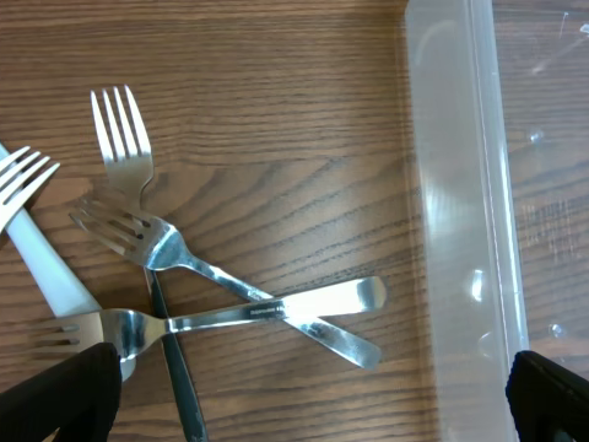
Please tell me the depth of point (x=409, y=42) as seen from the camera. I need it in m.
0.241 m
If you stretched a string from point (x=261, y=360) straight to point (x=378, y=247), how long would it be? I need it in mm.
90 mm
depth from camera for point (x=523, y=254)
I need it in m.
0.235 m
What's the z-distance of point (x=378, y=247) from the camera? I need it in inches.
9.0 in
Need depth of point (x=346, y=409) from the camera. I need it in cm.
21.6 cm
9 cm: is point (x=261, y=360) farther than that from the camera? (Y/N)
Y
